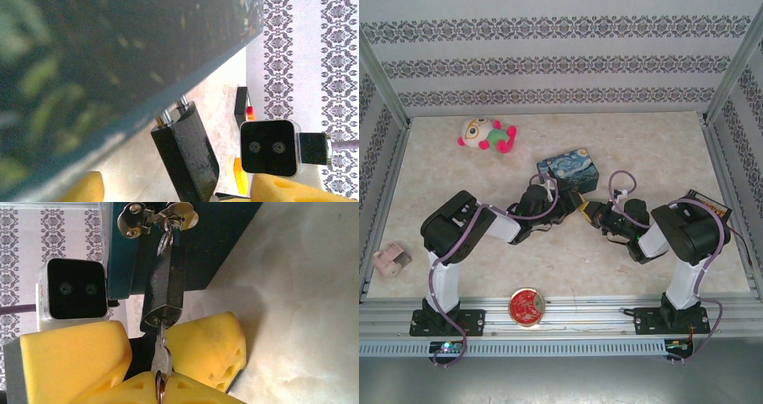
Tell me the along-axis distance from the gripper's tips to the small silvery metal key at (160, 357). I need it in cm.

about 0.6 centimetres

How far should the end effector advance along its axis to be level with the silvery hasp at (155, 216)? I need it in cm.

about 4.7 centimetres

How far is the small silvery metal key at (160, 357) from the tool's pointing line, up or down, in the wrist camera image? I need it in cm.

0.8 centimetres up

